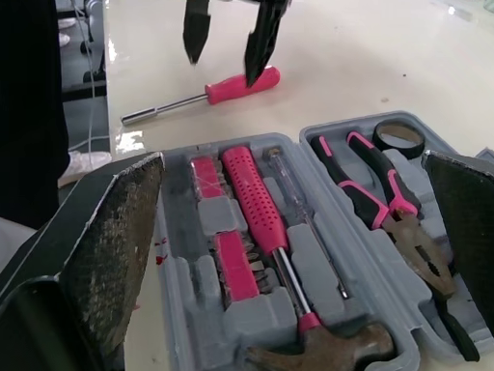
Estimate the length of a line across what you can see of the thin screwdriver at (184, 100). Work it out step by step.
Actual size ≈ 16.8 cm
Edge pixels: (121, 117), (279, 75)
Size in the image = sqrt((279 - 121)^2 + (117 - 75)^2) = 163 px
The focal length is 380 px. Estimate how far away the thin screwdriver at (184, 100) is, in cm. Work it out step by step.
Distance = focal length * actual size / size in the image = 380 * 16.8 / 163 = 39.2 cm
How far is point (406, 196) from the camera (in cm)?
26.6
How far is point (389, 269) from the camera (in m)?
0.219
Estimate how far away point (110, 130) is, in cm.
35.4
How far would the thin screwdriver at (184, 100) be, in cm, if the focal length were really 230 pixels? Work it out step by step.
Distance = focal length * actual size / size in the image = 230 * 16.8 / 163 = 23.7 cm
